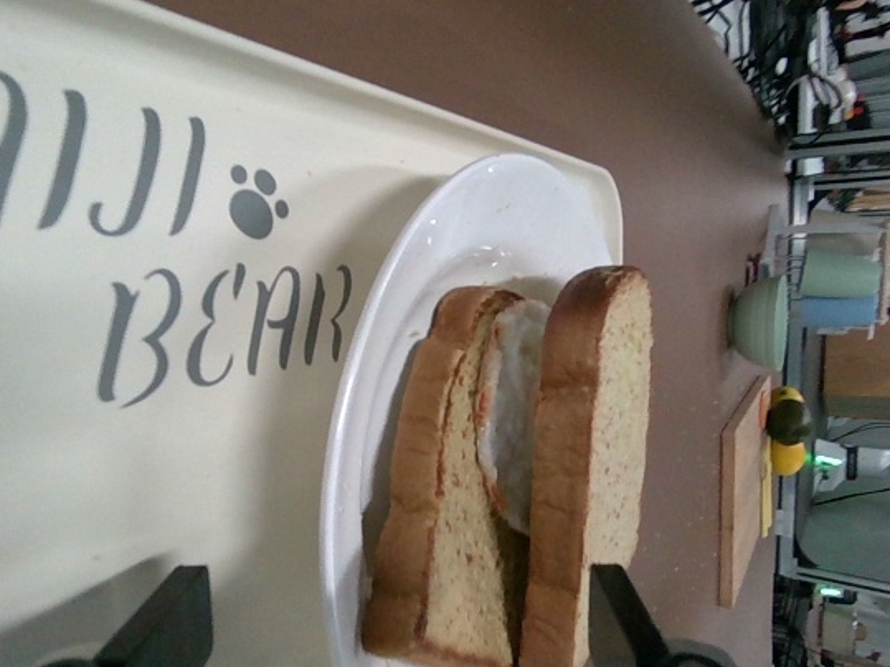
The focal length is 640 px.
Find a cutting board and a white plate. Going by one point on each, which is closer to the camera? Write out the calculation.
Cutting board: pixel (743, 439), depth ~ 83.5 cm
White plate: pixel (509, 222), depth ~ 24.9 cm
Compare the depths: 24.9 < 83.5
Answer: white plate
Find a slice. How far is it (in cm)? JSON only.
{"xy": [593, 403], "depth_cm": 20.5}
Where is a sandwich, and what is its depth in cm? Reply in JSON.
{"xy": [520, 459], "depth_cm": 22.2}
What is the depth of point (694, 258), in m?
0.63
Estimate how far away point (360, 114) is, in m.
0.21
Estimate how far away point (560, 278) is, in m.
0.29
